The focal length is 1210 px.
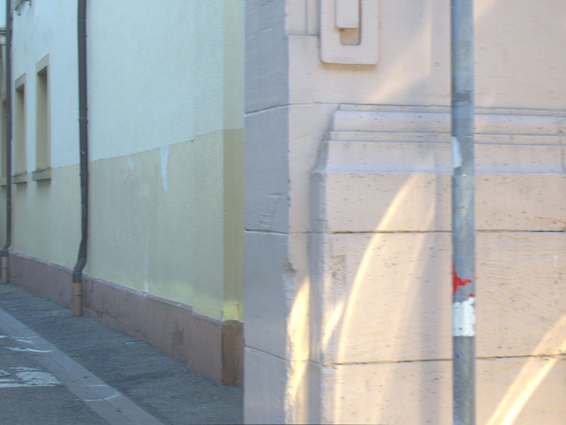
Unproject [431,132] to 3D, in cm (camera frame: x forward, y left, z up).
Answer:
(333, -41, 22)

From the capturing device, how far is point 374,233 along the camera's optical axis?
3237mm

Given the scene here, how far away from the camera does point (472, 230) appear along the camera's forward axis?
129 inches

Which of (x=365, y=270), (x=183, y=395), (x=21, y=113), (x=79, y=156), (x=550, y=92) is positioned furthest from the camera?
(x=21, y=113)

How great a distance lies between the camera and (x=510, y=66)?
11.4 feet

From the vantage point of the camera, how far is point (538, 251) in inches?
133

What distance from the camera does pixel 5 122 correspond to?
77.4 ft

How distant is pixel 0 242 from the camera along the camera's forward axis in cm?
2524

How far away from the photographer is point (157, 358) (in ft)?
32.2

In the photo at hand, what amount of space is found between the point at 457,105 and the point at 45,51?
618 inches

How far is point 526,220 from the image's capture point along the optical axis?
3356 mm

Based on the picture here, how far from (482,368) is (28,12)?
733 inches

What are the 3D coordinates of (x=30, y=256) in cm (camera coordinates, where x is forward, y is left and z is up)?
(2020, 421, -74)

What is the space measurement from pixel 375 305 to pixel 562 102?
84 cm

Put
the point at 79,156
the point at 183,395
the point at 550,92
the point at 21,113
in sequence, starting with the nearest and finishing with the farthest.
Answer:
the point at 550,92
the point at 183,395
the point at 79,156
the point at 21,113

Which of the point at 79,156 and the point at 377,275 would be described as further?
the point at 79,156

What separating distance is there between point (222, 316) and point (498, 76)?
5.19 metres

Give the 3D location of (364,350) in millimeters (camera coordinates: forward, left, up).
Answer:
(3209, -215, -361)

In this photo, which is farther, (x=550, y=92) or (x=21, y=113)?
(x=21, y=113)

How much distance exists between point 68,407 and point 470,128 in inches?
192

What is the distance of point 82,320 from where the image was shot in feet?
43.8

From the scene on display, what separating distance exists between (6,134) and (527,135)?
21.2m
